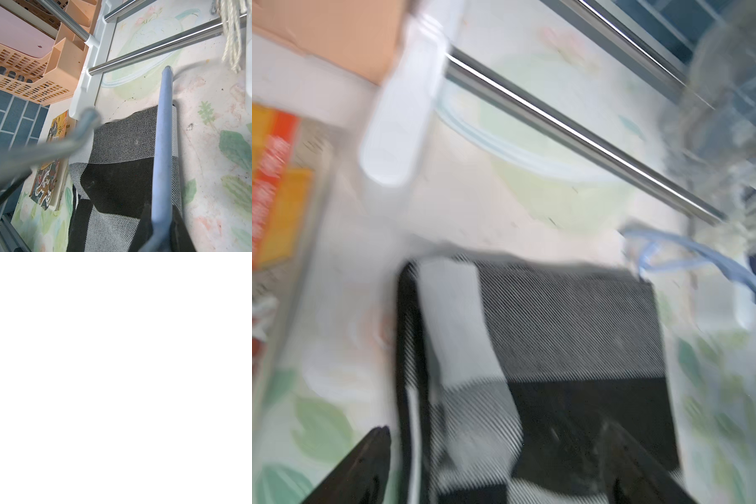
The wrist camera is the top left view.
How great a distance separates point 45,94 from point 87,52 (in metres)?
0.220

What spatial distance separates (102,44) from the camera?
1.353 feet

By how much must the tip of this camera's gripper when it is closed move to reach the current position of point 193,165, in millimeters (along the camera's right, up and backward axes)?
(69, 3, -86)

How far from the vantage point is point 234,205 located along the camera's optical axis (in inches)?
5.26

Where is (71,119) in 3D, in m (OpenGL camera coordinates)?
(-0.139, 0.016, -0.419)

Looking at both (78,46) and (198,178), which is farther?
(78,46)

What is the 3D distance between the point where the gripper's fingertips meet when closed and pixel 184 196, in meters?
0.106

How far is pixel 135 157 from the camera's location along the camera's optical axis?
0.746 feet

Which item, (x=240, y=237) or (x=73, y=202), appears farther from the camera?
(x=73, y=202)

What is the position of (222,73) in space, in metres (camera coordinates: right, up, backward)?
(0.143, 0.073, -0.185)

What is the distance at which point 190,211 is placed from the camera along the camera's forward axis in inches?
6.43

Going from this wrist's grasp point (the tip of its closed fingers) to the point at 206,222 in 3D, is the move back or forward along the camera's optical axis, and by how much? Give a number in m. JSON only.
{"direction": "forward", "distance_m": 0.057}

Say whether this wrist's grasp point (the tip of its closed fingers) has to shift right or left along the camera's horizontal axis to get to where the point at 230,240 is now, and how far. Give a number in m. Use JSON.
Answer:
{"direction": "right", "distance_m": 0.089}

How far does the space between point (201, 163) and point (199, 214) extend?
2.31 inches

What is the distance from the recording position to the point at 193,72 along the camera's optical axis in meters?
0.220

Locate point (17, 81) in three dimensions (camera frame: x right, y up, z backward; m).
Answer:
(-0.298, 0.117, -0.485)

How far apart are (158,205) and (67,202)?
339mm

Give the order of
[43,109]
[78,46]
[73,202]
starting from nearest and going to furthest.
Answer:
[73,202]
[78,46]
[43,109]

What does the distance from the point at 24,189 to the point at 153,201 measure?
59.9 centimetres

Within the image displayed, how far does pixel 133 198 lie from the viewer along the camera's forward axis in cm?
20.5

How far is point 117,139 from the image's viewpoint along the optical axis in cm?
26.9

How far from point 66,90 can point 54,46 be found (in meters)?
0.107

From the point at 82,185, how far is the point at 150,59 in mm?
272

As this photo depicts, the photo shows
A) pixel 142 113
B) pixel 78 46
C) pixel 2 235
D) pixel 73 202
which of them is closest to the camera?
pixel 142 113

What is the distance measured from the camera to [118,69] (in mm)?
375

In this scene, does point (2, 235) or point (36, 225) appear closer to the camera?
point (36, 225)

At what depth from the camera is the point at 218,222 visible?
0.140 m
